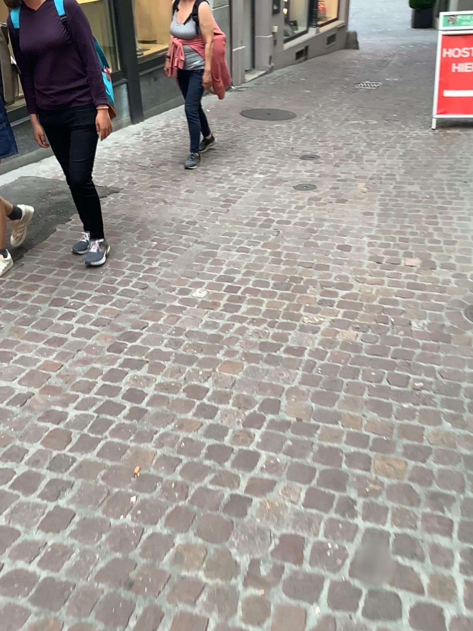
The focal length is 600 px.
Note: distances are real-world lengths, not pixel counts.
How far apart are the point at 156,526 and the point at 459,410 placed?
124 centimetres

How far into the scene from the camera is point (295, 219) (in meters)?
4.28

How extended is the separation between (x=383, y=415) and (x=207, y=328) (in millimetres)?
1010

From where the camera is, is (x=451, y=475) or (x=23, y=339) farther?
(x=23, y=339)

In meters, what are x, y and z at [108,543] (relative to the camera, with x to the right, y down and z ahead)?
(-0.38, 0.68, 1.80)

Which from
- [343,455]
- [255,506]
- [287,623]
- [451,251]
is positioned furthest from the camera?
[451,251]

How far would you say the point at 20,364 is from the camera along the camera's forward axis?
2681 mm

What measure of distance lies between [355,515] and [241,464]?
1.41ft

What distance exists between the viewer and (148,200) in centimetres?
462

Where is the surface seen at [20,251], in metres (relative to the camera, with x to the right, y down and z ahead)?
(-1.35, -0.40, 3.78)

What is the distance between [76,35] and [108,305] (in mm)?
1414

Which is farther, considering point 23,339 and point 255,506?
point 23,339

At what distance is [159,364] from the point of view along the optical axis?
105 inches

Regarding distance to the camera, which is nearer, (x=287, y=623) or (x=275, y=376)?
(x=287, y=623)

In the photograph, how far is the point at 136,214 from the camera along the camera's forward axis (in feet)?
14.3

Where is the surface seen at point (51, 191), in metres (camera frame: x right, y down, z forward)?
(-1.44, -0.96, 4.69)

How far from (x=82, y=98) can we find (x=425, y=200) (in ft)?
8.68

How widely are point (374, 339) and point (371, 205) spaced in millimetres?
1947

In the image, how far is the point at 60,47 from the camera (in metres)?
3.11

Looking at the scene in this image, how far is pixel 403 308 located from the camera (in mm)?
3110

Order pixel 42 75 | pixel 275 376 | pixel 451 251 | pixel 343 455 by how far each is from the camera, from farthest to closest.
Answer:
pixel 451 251 > pixel 42 75 > pixel 275 376 > pixel 343 455

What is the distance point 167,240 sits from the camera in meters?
3.96

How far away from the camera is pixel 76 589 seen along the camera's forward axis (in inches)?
65.5
